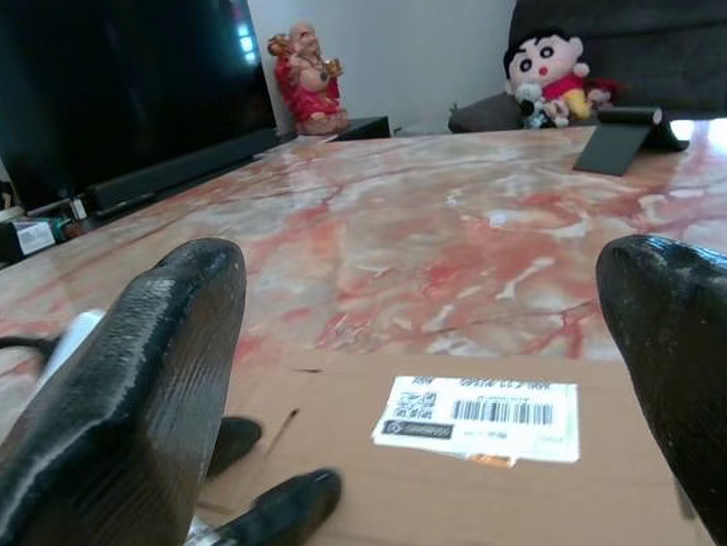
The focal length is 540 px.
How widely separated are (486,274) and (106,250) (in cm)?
50.4

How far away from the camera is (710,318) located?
0.234 ft

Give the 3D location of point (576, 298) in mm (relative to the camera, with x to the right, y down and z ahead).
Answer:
(144, 17, 367)

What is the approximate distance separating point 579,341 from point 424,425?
0.373 feet

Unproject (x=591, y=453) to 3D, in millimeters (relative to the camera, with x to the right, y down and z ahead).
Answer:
(103, 82, 244)

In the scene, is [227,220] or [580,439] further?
[227,220]

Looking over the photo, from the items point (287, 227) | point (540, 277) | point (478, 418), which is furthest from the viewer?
point (287, 227)

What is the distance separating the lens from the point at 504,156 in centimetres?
72.7

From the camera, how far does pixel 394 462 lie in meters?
0.26

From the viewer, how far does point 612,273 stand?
0.317ft

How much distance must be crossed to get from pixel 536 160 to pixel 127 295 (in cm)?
67.5

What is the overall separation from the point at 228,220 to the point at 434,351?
430mm

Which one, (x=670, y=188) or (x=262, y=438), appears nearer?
(x=262, y=438)

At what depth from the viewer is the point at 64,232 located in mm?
1261

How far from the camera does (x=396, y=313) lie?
0.39m

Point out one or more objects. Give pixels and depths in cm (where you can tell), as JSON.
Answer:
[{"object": "television", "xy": [92, 78]}, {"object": "plush toy", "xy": [548, 70]}, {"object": "label", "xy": [480, 413], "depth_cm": 28.1}, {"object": "cardboard", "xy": [480, 517], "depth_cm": 22.2}, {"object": "figurine", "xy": [308, 78]}]

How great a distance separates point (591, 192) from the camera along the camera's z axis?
54.5 centimetres

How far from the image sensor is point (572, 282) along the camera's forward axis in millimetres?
389
